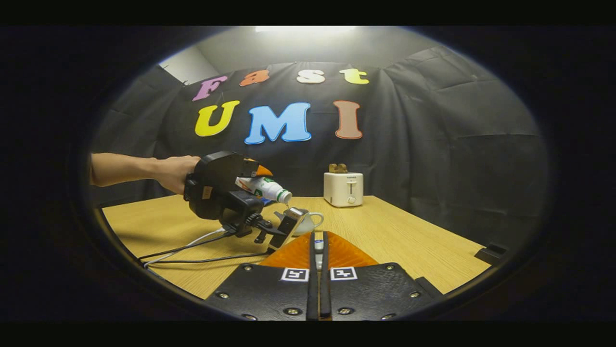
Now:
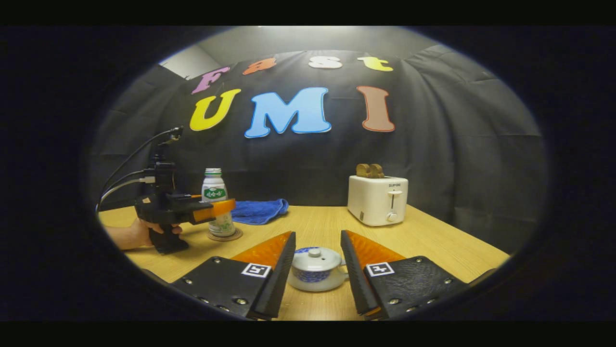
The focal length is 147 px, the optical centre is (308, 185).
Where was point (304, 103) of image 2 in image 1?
[291, 116]
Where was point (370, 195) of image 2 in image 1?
[336, 185]
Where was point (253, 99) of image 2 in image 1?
[250, 111]
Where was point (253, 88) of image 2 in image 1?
[250, 100]
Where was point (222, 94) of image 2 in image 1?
[223, 104]
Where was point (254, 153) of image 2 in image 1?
[252, 156]
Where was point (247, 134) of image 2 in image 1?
[247, 140]
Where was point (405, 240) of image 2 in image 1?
[362, 215]
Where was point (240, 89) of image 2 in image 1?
[239, 101]
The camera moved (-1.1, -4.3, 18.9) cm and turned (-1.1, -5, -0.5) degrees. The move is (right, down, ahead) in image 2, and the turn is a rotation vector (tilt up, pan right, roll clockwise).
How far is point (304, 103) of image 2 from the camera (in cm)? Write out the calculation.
Same point in image 1: (291, 116)
Lens distortion: too large to triangulate
Depth ≈ 52.8 cm
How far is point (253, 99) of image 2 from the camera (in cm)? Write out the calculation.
Same point in image 1: (250, 111)
Lens distortion: too large to triangulate
Depth ≈ 53.0 cm
